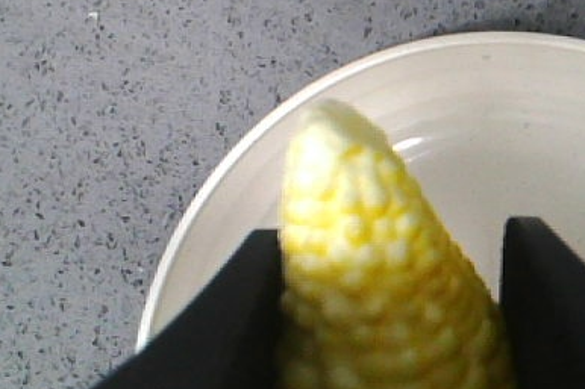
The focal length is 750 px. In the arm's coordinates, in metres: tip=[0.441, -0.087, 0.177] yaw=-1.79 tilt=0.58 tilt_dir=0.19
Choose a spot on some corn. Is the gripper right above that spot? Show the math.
Corn: pixel (394, 359)
Going straight down, the gripper lands at: (394, 272)
Gap right in the image ≈ 0.004 m
Gap up in the image ≈ -0.009 m
Image right, in the arm's axes = (cos(yaw), sin(yaw)) = (cos(-1.79), sin(-1.79)) = (-0.217, -0.976)
Image up, in the arm's axes = (-sin(yaw), cos(yaw)) = (0.976, -0.217)
Move = gap right × image right + gap up × image up = 0.004 × (-0.217, -0.976) + (-0.009) × (0.976, -0.217) = (-0.010, -0.002) m
New position = tip + move = (0.441, -0.087) + (-0.010, -0.002) = (0.431, -0.089) m
Distance to move = √((-0.010)² + (-0.002)²) = 0.010 m
Lined up (within 0.02 m)? 0.010 < 0.02, so yes
